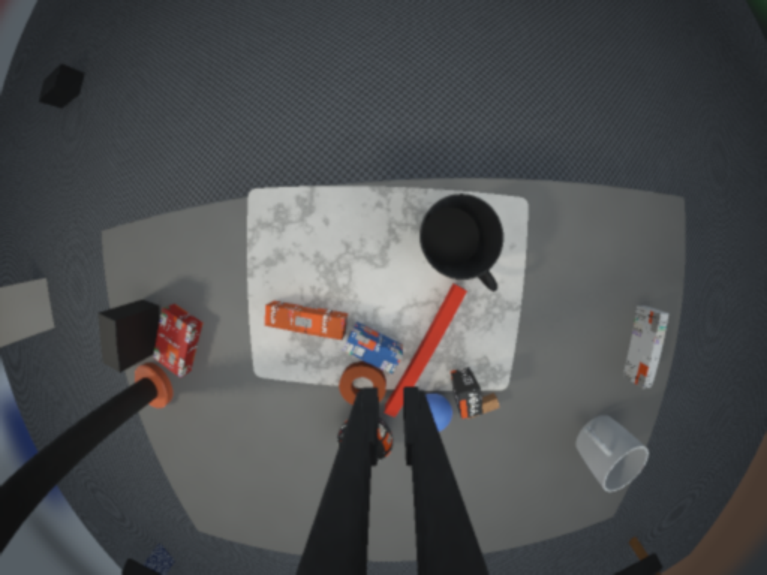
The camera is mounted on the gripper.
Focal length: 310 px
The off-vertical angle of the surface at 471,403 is 90 degrees.
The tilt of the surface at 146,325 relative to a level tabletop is 90 degrees.
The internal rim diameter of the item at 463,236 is 8.9 centimetres.
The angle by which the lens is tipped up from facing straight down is 10 degrees.
